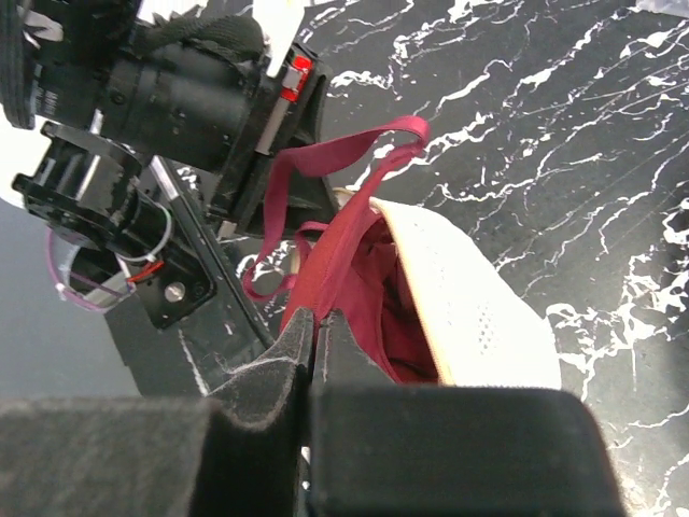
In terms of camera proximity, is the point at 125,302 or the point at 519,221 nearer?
the point at 519,221

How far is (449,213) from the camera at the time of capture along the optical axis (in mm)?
417

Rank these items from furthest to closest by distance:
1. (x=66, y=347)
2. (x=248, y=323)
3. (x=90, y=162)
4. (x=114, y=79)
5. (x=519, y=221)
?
(x=66, y=347)
(x=248, y=323)
(x=519, y=221)
(x=90, y=162)
(x=114, y=79)

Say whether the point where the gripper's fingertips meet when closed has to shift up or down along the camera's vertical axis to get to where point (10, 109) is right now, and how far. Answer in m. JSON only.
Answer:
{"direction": "up", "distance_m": 0.078}

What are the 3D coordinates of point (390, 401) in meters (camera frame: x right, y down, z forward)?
(0.003, 0.010, 0.034)

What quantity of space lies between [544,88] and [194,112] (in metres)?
0.357

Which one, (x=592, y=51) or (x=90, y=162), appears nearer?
(x=90, y=162)

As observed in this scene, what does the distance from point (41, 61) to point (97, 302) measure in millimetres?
347

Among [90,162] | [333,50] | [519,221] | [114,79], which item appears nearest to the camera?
[114,79]

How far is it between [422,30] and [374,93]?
0.091 meters

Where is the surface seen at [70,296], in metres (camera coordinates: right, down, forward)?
(-0.283, 0.040, 0.478)

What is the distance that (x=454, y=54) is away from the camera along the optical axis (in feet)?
1.570

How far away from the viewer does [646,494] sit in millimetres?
307

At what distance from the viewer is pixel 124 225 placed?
40.6cm

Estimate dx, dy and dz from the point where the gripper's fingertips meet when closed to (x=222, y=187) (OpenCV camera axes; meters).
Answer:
(-0.051, -0.053, 0.076)

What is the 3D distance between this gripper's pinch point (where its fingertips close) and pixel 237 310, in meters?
0.299

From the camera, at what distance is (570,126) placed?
42.0cm

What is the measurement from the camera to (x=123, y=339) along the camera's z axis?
44.6 cm

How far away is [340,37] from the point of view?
1.717ft

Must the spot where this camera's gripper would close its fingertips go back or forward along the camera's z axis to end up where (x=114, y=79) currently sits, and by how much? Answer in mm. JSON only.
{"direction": "forward", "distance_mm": 41}

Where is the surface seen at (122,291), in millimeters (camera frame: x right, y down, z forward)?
(-223, 33, 466)

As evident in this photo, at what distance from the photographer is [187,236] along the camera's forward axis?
47.0 cm

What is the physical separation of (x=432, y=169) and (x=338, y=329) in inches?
13.45

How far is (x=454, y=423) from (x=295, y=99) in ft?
0.668

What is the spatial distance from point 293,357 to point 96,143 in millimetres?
335

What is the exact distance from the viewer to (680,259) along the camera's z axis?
1.172 feet

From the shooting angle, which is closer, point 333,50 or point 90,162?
point 90,162
